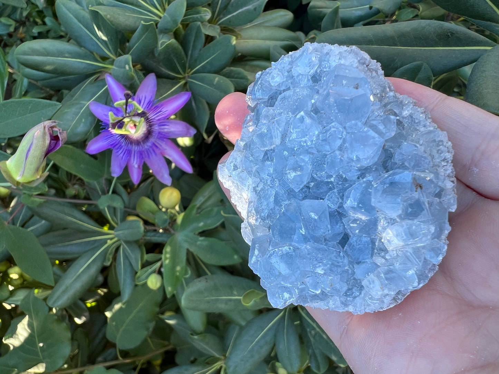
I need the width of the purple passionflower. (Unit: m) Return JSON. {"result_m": 0.069}
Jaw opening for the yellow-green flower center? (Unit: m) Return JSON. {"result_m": 0.022}
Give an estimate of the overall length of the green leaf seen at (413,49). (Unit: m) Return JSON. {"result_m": 0.089}
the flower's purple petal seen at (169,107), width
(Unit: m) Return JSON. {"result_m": 0.009}
